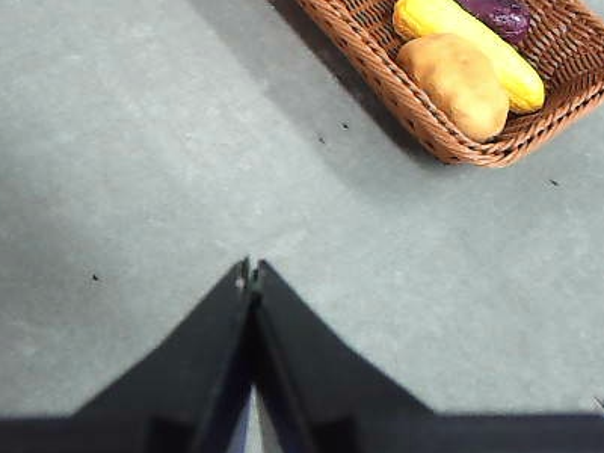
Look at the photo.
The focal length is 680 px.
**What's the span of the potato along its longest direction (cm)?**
8.8 centimeters

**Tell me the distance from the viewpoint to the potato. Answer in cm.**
48.1 centimeters

